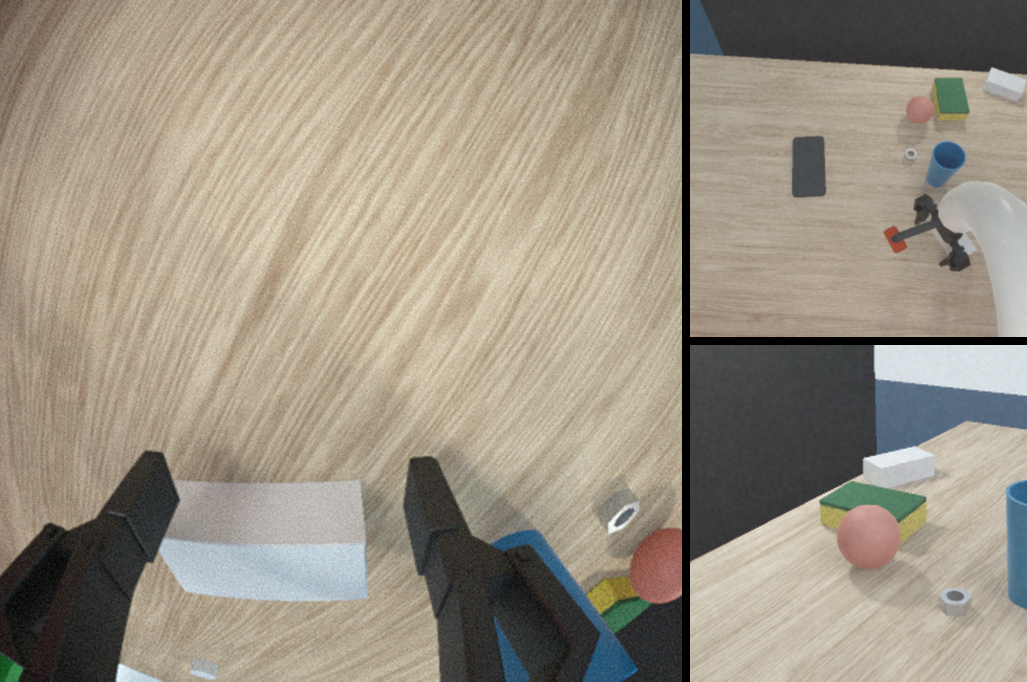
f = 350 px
What distance separates the ball at 664,565 from the camera, in mm? Answer in JSON.
Answer: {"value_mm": 144}
Compare the depth of the box at 269,540 and the nut at 617,506; which is closer to the camera? Answer in JSON.
Answer: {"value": "box"}
If I drew a straight line from the sponge at 616,598 to the ball at 664,565, how long would it be, in mm? Answer in JSON.
Answer: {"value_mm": 66}
The nut at 617,506 from the box at 269,540, distance, in mm? Answer in JSON.
Answer: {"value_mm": 199}
Any idea how far the cap at 203,668 is from the surface at 192,420, in mm? Answer in JSON.
Answer: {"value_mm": 319}
The surface at 681,396 to the surface at 149,318, how far, in mm? Answer in JSON.
Answer: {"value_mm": 275}
Does the surface at 112,471 or the cap at 203,668 sit farther from the camera? Answer in JSON.
Answer: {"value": "cap at 203,668"}
